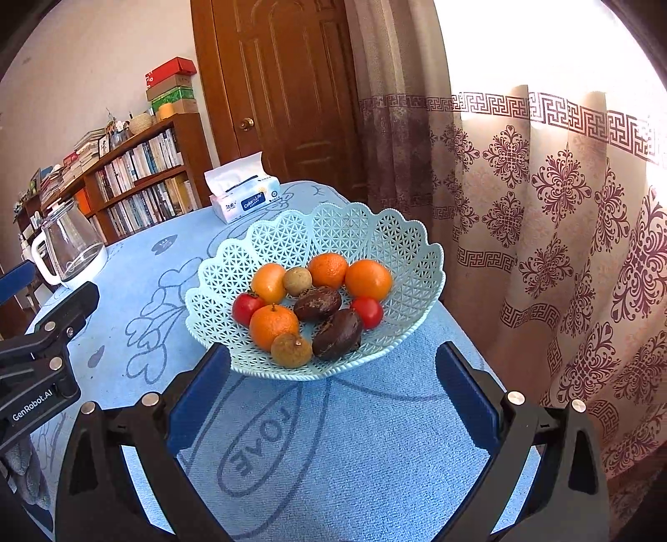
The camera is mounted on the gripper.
* **farther object (the small brown fruit at column 290, row 350 | the tissue box at column 253, row 194):** tissue box
* **the blue cloth at column 367, row 452 depth from viewpoint (millimeters):** 123
* **true width of the small brown fruit at column 290, row 350 (millimeters):** 28
